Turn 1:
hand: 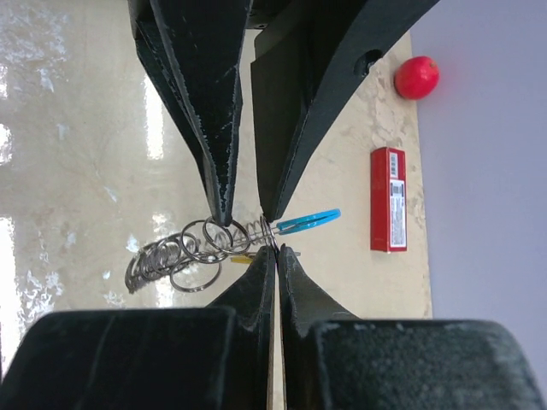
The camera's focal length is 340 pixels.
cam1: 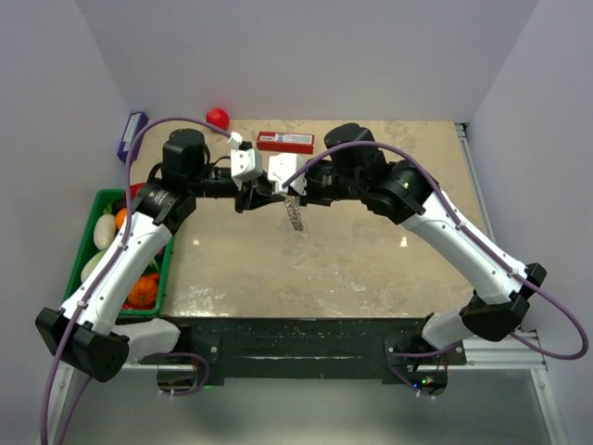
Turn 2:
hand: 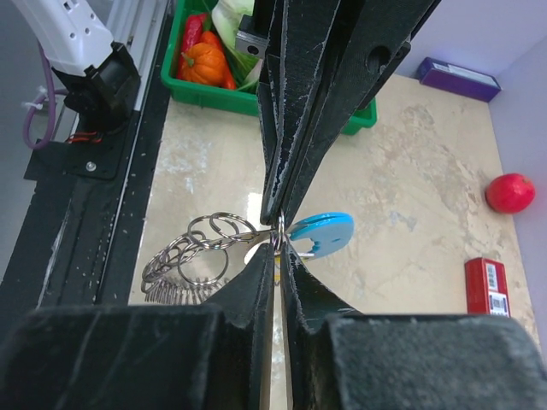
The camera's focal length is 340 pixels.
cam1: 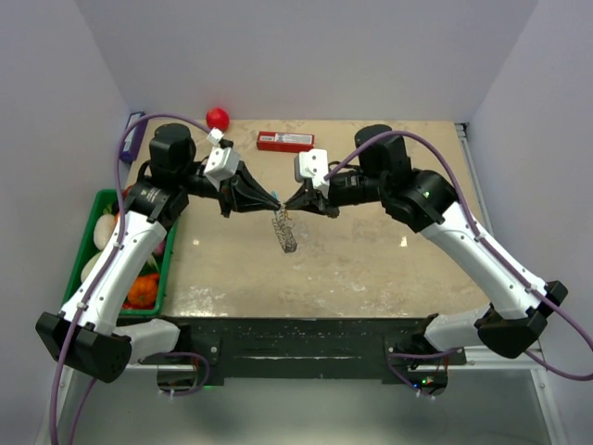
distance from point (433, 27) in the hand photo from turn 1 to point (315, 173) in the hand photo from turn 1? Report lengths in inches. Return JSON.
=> {"answer_in": 15.7}
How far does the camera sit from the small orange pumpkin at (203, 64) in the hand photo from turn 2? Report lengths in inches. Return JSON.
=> {"answer_in": 20.7}
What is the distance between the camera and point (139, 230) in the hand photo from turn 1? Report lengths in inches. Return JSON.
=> {"answer_in": 17.2}
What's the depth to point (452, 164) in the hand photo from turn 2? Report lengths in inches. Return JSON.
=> {"answer_in": 27.4}
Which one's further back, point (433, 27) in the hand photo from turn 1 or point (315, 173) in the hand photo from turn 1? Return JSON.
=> {"answer": "point (433, 27) in the hand photo from turn 1"}
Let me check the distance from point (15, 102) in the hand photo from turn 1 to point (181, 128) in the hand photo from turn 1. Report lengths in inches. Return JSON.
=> {"answer_in": 14.6}
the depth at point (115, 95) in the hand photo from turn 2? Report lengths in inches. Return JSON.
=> {"answer_in": 17.0}
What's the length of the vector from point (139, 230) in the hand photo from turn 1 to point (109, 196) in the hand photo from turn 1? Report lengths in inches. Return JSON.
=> {"answer_in": 2.2}
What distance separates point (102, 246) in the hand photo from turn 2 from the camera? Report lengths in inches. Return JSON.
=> {"answer_in": 18.4}
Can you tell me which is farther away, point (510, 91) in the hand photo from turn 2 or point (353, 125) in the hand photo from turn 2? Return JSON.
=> {"answer": "point (510, 91) in the hand photo from turn 2"}
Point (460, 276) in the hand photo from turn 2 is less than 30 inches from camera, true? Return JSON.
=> {"answer": true}
